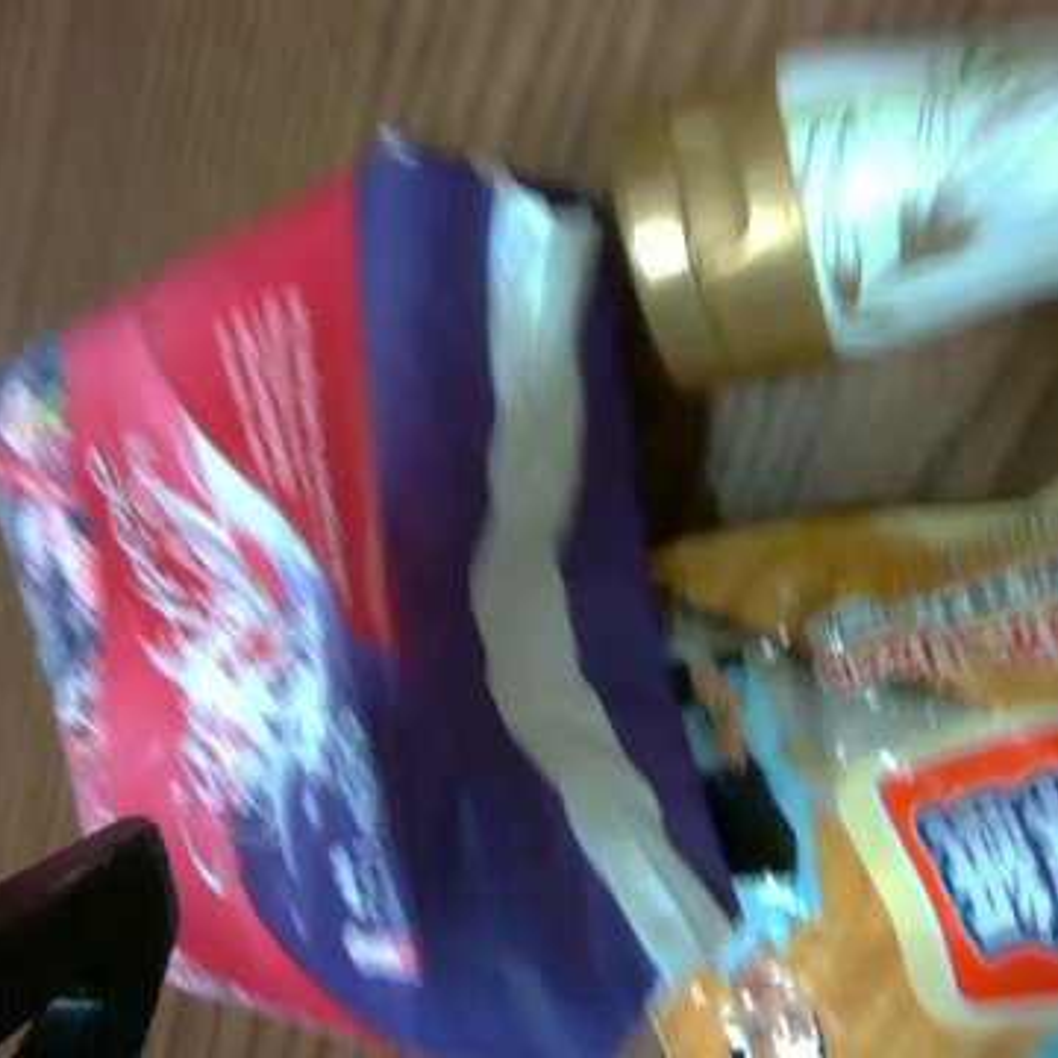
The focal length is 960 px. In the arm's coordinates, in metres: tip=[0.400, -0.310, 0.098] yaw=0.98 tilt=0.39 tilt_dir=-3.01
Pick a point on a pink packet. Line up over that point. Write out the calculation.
Pink packet: at (257, 677)
Going straight down, the gripper lands at: (737, 673)
Gap right in the picture: about -0.067 m
Gap up in the picture: about 0.005 m
Picture right, in the arm's axes = (cos(yaw), sin(yaw)) = (cos(0.98), sin(0.98)) = (0.557, 0.830)
Picture up, in the arm's axes = (-sin(yaw), cos(yaw)) = (-0.830, 0.557)
Move = gap right * picture right + gap up * picture up = -0.067 * (0.557, 0.830) + 0.005 * (-0.830, 0.557) = (-0.041, -0.053) m
Target = tip + move = (0.400, -0.310) + (-0.041, -0.053) = (0.359, -0.363) m
Distance to move = sqrt((-0.041)^2 + (-0.053)^2) = 0.067 m
Lined up already (within 0.02 m)? 0.067 >= 0.02, so no
